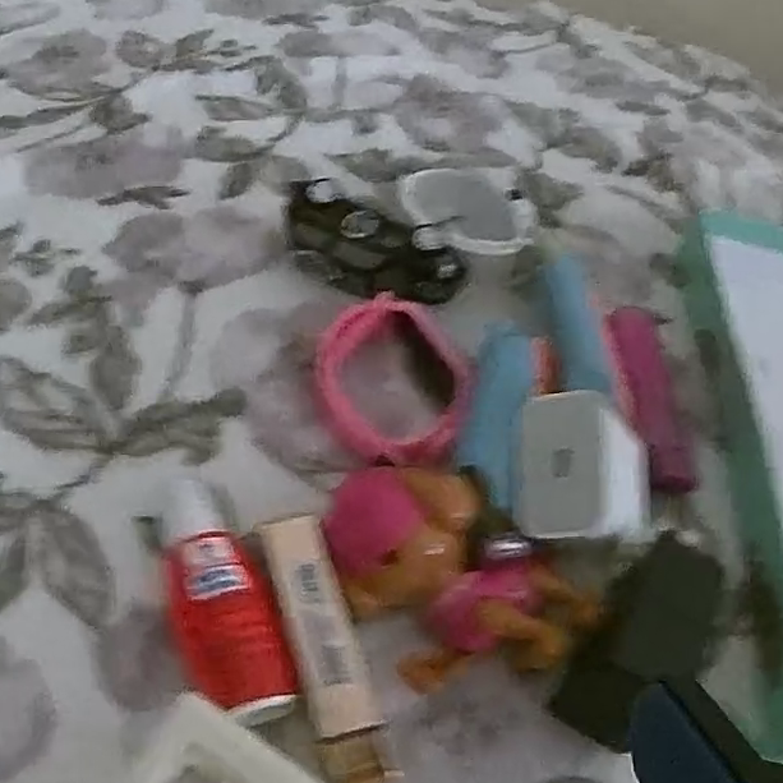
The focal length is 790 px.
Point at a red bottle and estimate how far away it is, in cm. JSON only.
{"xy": [220, 612], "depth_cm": 20.4}
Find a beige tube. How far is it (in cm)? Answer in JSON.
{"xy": [328, 638], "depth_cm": 20.1}
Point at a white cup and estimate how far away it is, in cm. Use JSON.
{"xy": [466, 206], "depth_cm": 30.7}
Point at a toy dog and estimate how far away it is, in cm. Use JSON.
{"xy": [447, 567], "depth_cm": 20.7}
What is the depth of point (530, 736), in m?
0.208
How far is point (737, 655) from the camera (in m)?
0.224
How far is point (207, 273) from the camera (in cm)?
29.6
